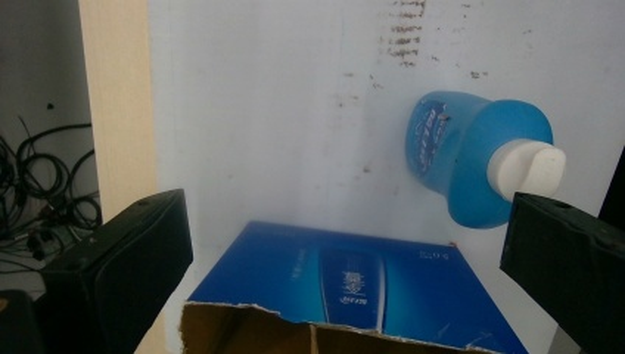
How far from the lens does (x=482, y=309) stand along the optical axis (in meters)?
0.264

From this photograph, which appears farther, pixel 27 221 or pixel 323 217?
pixel 27 221

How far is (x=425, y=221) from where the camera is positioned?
0.366 metres

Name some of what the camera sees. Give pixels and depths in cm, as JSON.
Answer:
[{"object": "box", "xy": [354, 288], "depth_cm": 27.0}]

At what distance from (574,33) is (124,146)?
19.50 inches

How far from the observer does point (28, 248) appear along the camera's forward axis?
3.967 ft

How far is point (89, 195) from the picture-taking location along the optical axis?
1134mm

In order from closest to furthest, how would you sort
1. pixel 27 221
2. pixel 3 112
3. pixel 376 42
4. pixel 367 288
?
pixel 367 288, pixel 376 42, pixel 3 112, pixel 27 221

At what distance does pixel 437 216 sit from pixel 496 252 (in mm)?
84

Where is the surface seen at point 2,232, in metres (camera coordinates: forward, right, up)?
(1.197, -1.169, -0.207)

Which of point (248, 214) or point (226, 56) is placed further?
point (248, 214)

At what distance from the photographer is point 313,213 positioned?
376 millimetres

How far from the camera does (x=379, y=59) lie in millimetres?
326

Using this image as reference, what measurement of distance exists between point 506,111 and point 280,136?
229 millimetres

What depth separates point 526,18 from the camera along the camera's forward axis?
0.304m

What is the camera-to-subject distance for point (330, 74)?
33.4 cm

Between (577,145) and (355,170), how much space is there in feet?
0.755

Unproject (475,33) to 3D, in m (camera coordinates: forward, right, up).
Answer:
(0.311, 0.159, 0.141)
